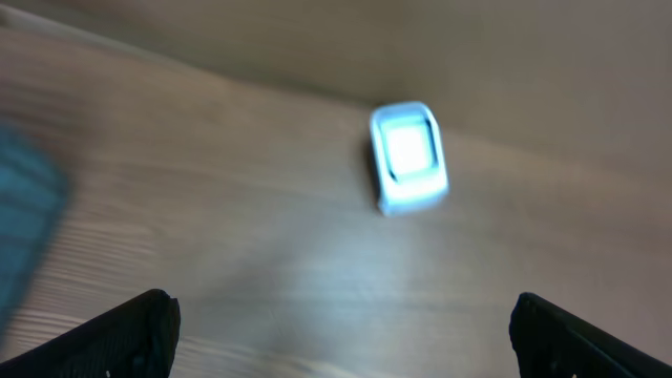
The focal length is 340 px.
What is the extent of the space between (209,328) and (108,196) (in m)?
0.23

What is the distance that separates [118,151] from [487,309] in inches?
22.34

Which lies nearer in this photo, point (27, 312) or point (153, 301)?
point (153, 301)

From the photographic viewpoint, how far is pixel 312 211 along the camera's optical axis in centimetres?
48.9

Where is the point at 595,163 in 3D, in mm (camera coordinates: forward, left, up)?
(578, -443, 46)

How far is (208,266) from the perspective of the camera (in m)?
0.45

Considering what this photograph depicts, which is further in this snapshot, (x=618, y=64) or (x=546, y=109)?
(x=546, y=109)

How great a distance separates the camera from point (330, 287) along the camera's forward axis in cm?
45.8

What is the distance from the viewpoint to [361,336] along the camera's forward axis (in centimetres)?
44.3

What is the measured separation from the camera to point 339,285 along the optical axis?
46.0cm

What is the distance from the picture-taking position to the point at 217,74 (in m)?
0.54

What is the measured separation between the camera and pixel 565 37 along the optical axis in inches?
14.34

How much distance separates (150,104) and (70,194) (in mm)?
166

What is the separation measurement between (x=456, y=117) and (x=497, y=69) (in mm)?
117

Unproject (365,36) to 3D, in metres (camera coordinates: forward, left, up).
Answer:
(0.419, -0.035, 0.190)

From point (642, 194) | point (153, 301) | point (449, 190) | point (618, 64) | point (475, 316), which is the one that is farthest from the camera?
point (642, 194)

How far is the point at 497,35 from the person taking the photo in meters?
0.38
